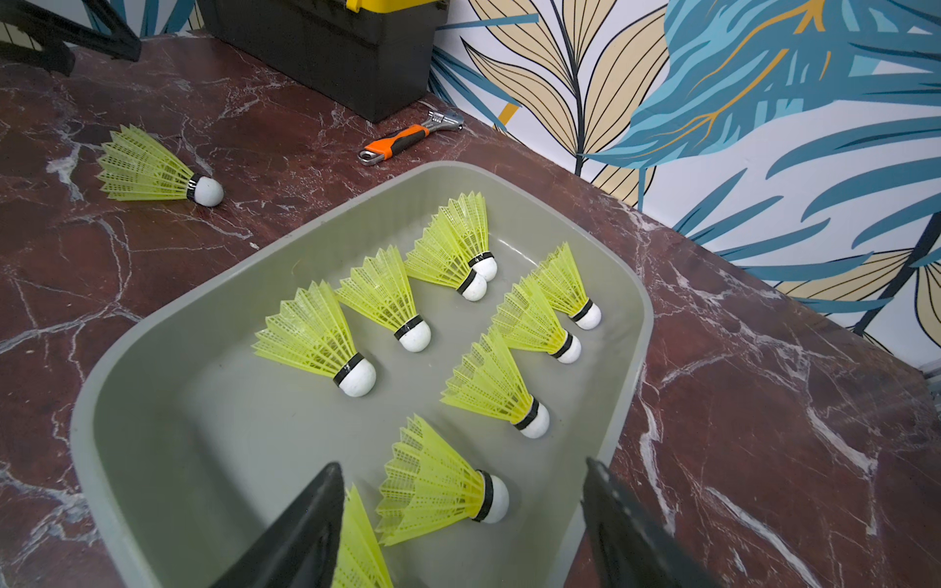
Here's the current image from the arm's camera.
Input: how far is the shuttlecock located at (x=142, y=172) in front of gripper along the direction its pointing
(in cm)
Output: approximately 25.1 cm
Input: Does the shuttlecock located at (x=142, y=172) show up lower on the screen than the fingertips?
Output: no
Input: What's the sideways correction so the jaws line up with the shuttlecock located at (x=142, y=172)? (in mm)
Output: left 296 mm
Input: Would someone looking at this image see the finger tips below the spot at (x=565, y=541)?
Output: no
